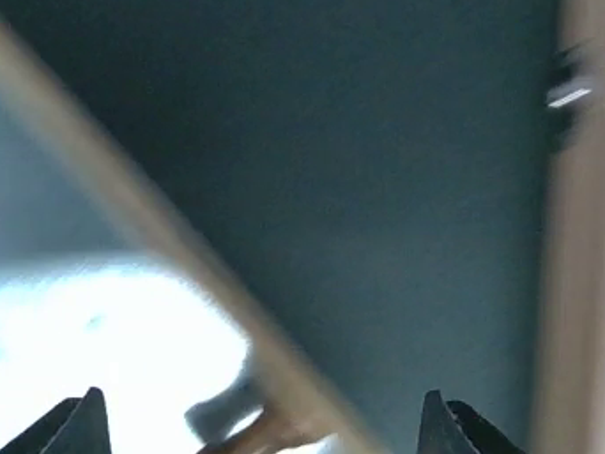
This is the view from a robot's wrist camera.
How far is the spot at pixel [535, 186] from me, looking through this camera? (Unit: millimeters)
185
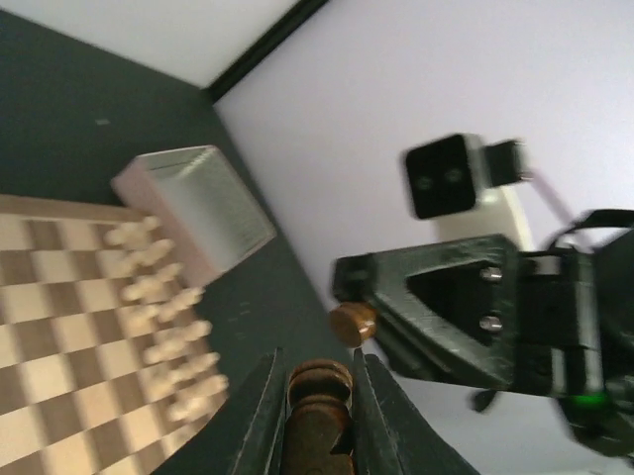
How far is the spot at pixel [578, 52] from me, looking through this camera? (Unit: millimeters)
595
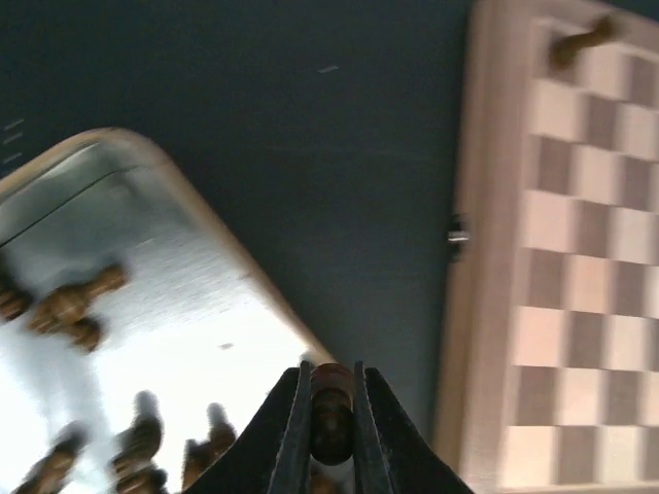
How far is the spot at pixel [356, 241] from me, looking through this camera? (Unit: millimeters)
209
